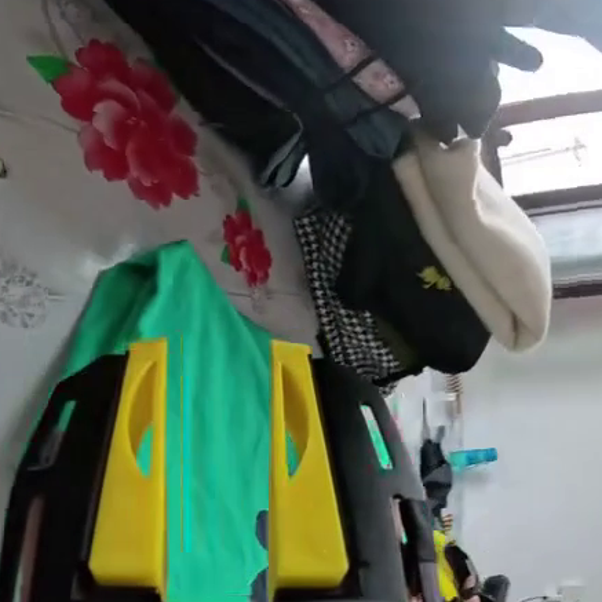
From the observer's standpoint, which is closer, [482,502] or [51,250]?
[51,250]

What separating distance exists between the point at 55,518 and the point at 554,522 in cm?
228.3

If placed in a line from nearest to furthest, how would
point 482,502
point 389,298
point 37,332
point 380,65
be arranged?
point 37,332 < point 380,65 < point 389,298 < point 482,502

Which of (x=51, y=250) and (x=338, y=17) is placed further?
(x=338, y=17)

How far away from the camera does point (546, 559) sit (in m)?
1.470

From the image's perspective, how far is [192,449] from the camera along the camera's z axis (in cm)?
27.8

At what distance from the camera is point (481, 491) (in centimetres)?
185.3

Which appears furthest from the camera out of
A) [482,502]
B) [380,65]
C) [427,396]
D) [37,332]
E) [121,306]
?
[482,502]

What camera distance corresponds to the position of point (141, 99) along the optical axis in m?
0.304

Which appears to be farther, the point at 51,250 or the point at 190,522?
the point at 190,522

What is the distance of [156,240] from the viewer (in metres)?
0.296

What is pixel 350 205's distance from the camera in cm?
46.9

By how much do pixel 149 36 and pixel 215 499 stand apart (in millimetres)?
431

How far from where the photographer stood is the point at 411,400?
110.4 cm

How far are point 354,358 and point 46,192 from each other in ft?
1.485

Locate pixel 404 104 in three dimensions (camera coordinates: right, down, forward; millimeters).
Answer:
(100, -182, 337)

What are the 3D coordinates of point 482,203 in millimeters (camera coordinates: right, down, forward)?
(202, -110, 407)

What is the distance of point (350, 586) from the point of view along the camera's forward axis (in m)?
0.058

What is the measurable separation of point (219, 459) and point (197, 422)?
42mm

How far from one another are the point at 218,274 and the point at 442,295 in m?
0.320

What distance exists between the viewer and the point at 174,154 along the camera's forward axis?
33.3 centimetres

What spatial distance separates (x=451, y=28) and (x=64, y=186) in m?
0.324

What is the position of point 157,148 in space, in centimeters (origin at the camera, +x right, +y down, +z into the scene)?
(-12.1, -13.8, 31.5)
